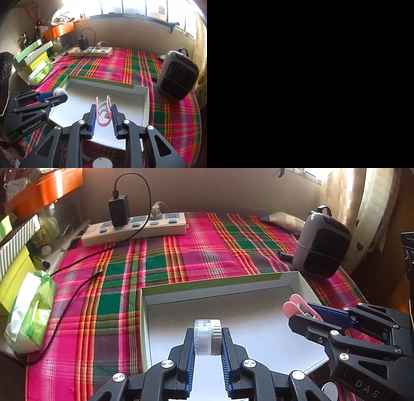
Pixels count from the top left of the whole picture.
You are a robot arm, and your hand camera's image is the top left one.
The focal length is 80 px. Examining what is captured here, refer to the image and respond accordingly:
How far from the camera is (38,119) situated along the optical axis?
6.8 centimetres

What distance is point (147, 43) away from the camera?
1.257 ft

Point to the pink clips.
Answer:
(103, 113)

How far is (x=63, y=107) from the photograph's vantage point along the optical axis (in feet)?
0.661

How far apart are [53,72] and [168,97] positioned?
47.3 centimetres

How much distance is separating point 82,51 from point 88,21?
0.271 m

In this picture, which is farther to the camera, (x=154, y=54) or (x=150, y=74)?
(x=154, y=54)

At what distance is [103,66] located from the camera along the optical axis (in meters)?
0.304

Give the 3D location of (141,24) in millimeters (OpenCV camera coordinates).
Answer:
(222, -361, 314)

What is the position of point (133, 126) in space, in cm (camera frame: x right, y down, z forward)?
(3.1, 4.0, 7.0)

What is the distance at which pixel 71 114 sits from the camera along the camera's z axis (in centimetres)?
18.6

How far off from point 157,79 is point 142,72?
6.0 centimetres

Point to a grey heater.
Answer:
[177, 77]

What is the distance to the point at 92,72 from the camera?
0.938 feet

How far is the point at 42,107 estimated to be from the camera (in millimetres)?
91

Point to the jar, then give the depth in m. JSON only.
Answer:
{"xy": [59, 91], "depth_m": 0.138}

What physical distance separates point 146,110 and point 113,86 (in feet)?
0.346

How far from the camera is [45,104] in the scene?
0.096 meters

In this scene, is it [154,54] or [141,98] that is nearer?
[141,98]

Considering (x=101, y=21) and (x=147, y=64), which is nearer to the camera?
(x=147, y=64)
